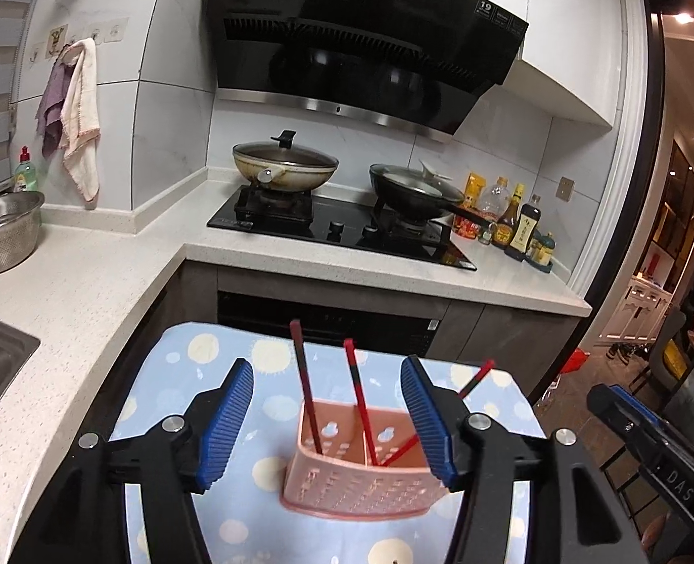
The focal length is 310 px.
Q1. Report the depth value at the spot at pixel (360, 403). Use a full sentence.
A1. In camera coordinates, the spot at pixel (360, 403) has a depth of 10.3 inches.

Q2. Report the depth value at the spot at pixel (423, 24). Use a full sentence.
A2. In camera coordinates, the spot at pixel (423, 24) has a depth of 24.1 inches.

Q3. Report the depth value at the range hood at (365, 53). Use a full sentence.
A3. In camera coordinates, the range hood at (365, 53) has a depth of 30.7 inches.

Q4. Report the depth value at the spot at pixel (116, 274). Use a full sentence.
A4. In camera coordinates, the spot at pixel (116, 274) has a depth of 17.9 inches.

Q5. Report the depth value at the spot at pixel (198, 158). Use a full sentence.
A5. In camera coordinates, the spot at pixel (198, 158) has a depth of 38.1 inches.

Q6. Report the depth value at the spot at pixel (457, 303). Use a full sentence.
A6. In camera coordinates, the spot at pixel (457, 303) has a depth of 31.7 inches.

